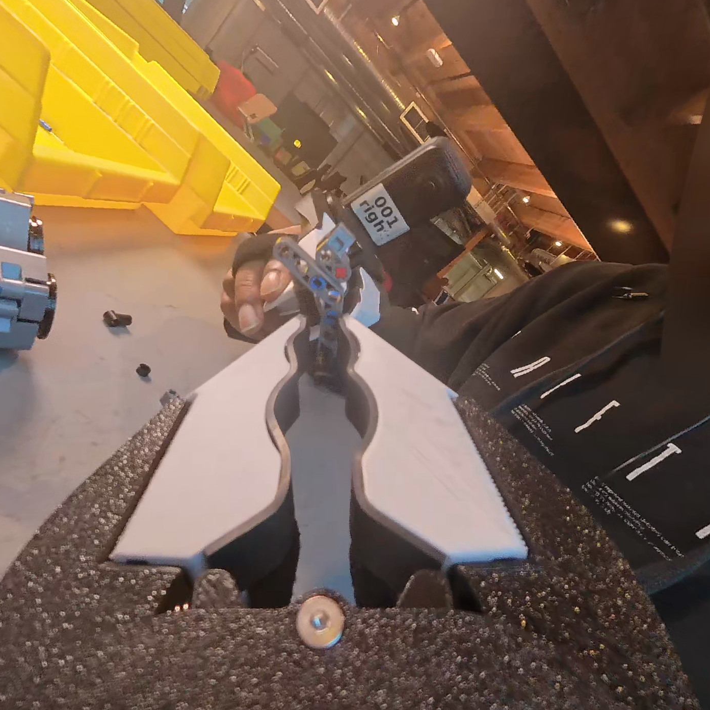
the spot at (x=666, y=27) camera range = 125.9 inches.
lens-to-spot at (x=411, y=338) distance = 19.2 inches.
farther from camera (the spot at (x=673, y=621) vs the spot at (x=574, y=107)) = The spot at (x=574, y=107).
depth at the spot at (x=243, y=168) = 23.6 inches.
